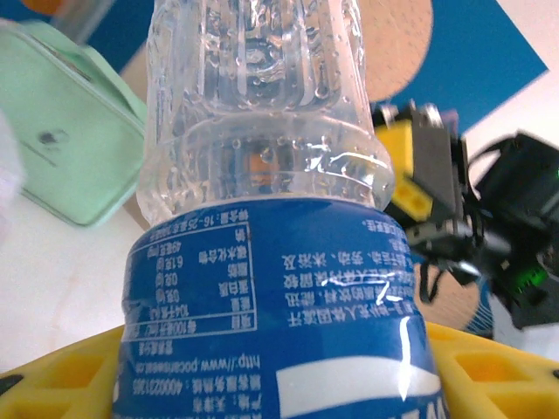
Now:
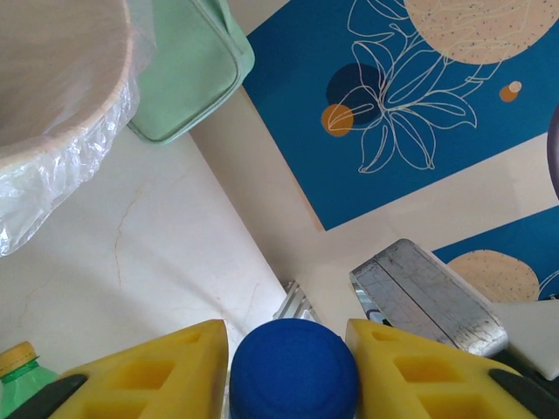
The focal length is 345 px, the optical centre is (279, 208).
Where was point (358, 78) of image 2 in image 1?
hidden
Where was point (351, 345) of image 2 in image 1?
on the gripper
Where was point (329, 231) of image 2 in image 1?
hidden
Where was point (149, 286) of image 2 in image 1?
hidden
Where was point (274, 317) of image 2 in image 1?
hidden
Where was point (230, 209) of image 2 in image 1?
hidden
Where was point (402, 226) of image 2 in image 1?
hidden
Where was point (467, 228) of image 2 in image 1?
hidden
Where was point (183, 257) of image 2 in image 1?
hidden
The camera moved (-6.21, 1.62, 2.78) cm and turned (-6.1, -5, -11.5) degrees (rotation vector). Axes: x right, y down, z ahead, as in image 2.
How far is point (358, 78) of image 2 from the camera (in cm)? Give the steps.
Match in image 1: hidden, so can't triangulate
Depth ≈ 61.6 cm
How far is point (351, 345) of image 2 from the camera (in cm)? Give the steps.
Match in image 1: it moves with the camera, so can't triangulate
Depth ≈ 8.4 cm
